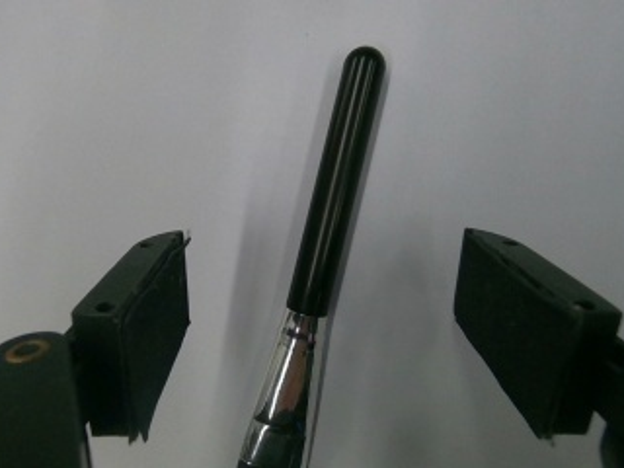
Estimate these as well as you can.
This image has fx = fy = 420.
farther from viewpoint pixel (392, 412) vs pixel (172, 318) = pixel (392, 412)
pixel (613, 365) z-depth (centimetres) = 6.6
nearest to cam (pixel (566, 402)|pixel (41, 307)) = pixel (566, 402)
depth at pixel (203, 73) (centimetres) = 13.4
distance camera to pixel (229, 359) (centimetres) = 13.0
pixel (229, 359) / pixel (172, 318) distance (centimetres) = 4.9
